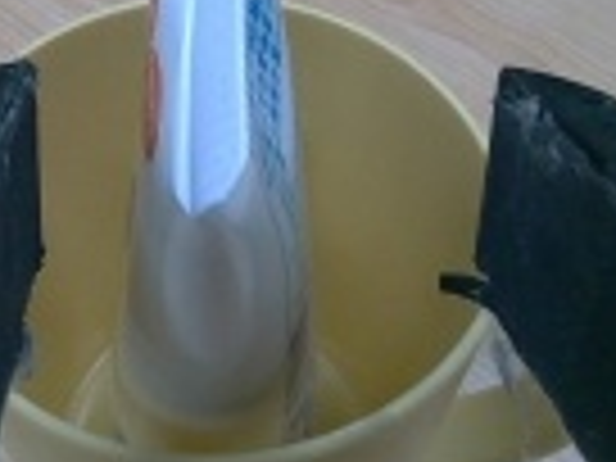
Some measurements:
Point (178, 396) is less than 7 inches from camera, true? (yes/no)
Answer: yes
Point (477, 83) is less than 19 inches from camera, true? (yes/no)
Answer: yes
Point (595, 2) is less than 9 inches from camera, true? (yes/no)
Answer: no
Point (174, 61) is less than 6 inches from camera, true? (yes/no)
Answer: yes
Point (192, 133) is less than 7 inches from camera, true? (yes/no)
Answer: yes
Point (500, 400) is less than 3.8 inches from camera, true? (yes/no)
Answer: no
